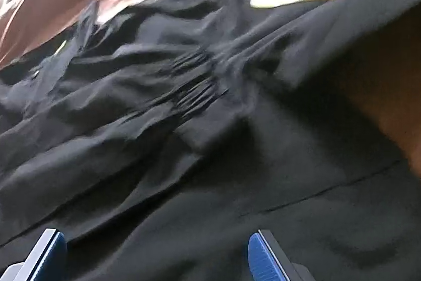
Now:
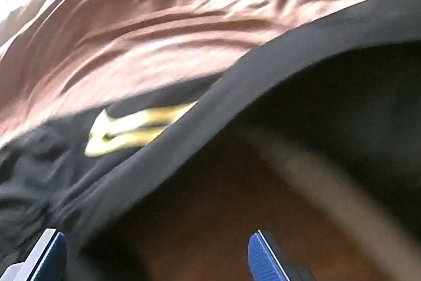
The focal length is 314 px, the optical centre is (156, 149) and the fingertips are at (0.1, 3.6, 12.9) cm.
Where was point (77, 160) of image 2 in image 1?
[242, 11]
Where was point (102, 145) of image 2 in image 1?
out of view
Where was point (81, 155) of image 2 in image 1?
[246, 7]
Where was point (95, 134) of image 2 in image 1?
out of view
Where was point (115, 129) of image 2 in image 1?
out of view
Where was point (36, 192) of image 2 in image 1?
[181, 46]
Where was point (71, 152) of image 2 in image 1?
[229, 5]
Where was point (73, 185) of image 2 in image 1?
[241, 36]
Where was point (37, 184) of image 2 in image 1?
[181, 38]
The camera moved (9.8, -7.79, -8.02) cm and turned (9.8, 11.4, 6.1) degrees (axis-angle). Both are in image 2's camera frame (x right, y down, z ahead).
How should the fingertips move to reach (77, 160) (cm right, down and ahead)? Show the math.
Same point in image 1: (242, 11)
Lens distortion: large, but it mostly cancels out here
With the camera's turn undone = (242, 11) rotated by (-9.8, -11.4, -6.1) degrees = (164, 70)
Parallax in y = 70 − 160 = -90 px
Pixels from centre = 70 − 149 = -79 px
Depth = (focal length × move down − pixels from centre × move ahead) ÷ parallax = (314 × (-7.79) − (-79) × (-8.02)) ÷ (-90) = (-2446.06 − 633.58) ÷ (-90) = -3079.64 ÷ (-90) = 34.2 cm
Right of the camera ≈ -8.8 cm
Down from the camera ≈ 1.2 cm
From the fingertips = (right, down, depth) − fingertips = (-8.8, 1.2, 34.2) − (0.1, 3.6, 12.9) = (-8.9, -2.4, 21.3) cm
Is that point where the fingertips would close? no
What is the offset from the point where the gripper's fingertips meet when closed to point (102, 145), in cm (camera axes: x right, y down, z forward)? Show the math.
Same point in image 1: out of view, so can't triangulate
Depth by eye ≈ 34.2 cm
Right of the camera = (x − centre x) × depth ÷ focal length = (102 − 156) × 34.2 ÷ 314 = -5.9 cm
Down from the camera = (y − centre y) × depth ÷ focal length = (145 − 149) × 34.2 ÷ 314 = -0.4 cm
From the fingertips = (right, down, depth) − fingertips = (-5.9, -0.4, 34.2) − (0.1, 3.6, 12.9) = (-6.0, -4.0, 21.3) cm
Is that point where the fingertips would close? no
